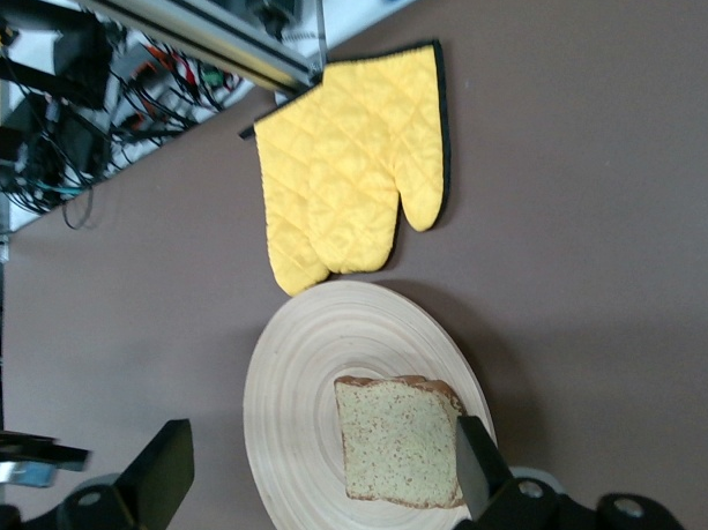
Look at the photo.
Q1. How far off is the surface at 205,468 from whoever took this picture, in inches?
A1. The surface at 205,468 appears at a camera distance of 25.1 in.

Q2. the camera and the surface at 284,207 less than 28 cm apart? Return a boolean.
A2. False

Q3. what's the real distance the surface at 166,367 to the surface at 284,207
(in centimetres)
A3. The segment joining the surface at 166,367 and the surface at 284,207 has a length of 36.5 cm.

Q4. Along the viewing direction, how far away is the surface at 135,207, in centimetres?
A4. The camera sees the surface at 135,207 at a depth of 79.0 cm.

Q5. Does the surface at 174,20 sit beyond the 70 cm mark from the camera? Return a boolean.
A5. False

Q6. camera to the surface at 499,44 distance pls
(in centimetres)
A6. The range from the camera to the surface at 499,44 is 39.5 cm.

